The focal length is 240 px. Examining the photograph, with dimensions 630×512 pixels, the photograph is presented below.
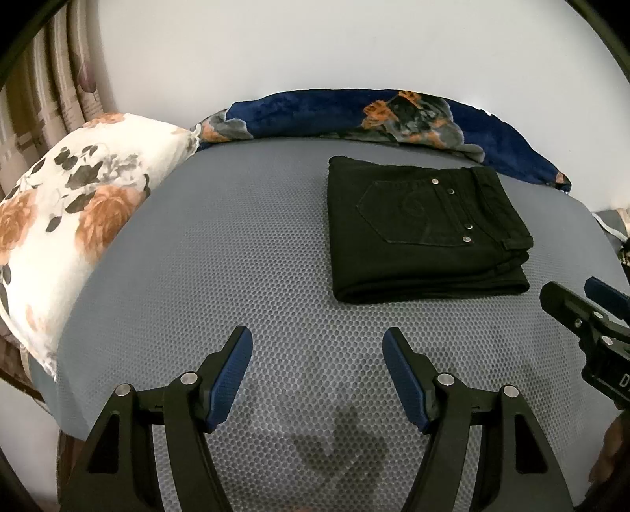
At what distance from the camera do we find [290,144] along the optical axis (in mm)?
471

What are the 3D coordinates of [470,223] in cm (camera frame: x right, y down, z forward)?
(19.2, -5.3, 25.3)

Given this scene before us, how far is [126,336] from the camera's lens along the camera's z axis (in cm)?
20.8

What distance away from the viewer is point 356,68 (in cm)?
41.2

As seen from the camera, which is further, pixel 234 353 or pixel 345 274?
pixel 345 274

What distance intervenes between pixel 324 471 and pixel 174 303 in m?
0.226

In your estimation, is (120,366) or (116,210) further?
(116,210)

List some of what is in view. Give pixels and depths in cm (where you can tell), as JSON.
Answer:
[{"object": "white floral pillow", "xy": [75, 213]}, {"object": "dark blue floral blanket", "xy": [374, 114], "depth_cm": 41.3}, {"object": "black pants", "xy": [425, 232], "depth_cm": 25.1}, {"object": "grey mesh bed", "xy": [236, 252]}]

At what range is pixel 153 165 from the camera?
1.307ft

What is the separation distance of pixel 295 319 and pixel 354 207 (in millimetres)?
147

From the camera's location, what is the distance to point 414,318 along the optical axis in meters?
0.220

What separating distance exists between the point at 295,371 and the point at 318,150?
41.2 centimetres

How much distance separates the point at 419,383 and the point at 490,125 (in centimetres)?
58.4

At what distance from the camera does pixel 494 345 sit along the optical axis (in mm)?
191

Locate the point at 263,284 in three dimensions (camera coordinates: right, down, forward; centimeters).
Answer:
(-5.5, 1.9, 25.1)

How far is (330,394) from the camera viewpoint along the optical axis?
180 mm

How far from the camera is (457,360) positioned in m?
0.188

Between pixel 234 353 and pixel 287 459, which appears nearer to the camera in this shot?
pixel 234 353
